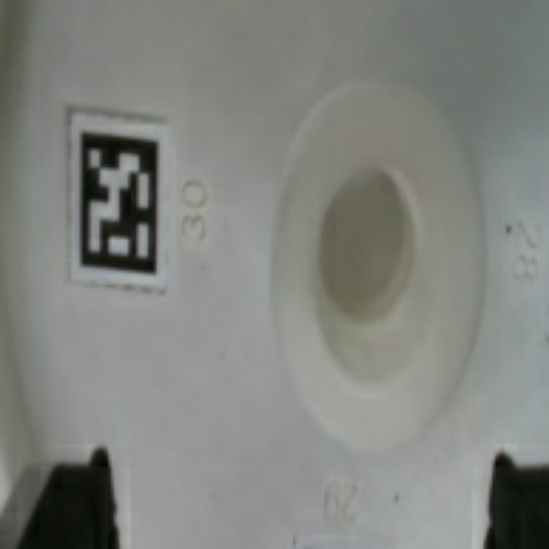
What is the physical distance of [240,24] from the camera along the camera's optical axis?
0.364 ft

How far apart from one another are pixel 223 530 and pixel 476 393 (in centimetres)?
7.3

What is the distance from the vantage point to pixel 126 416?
0.127m

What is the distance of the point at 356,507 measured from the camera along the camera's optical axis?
0.127m

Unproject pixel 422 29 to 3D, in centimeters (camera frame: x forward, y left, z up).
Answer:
(11.0, -3.6, 3.4)

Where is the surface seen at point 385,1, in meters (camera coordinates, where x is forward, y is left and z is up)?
(0.109, -0.027, 0.037)

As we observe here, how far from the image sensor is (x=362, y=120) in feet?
0.336

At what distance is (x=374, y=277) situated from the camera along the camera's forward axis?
11.8cm

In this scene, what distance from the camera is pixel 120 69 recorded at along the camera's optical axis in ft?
0.372

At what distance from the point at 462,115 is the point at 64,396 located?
114 mm

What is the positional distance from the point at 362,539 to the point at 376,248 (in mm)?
47

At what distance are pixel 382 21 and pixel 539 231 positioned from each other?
0.167 feet

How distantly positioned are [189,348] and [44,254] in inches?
1.62

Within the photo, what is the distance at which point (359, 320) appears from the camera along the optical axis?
11.9 centimetres

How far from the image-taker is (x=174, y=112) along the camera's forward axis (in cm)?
11.5

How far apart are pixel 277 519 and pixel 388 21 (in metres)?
0.080

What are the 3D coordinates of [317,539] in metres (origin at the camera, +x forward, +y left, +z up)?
(0.128, -0.012, -0.042)

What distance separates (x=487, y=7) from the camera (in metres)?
0.109
